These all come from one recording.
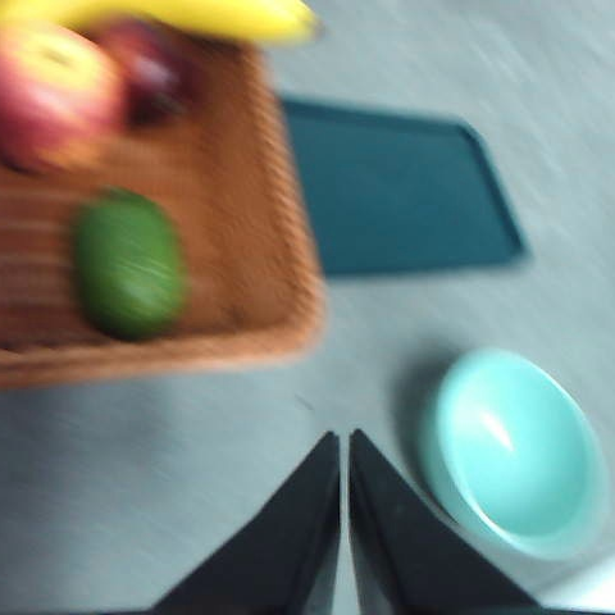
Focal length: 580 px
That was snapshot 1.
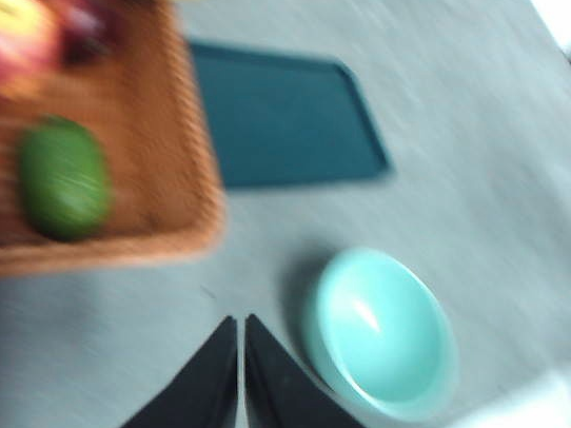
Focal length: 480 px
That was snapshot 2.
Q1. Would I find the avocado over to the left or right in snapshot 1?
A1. Left

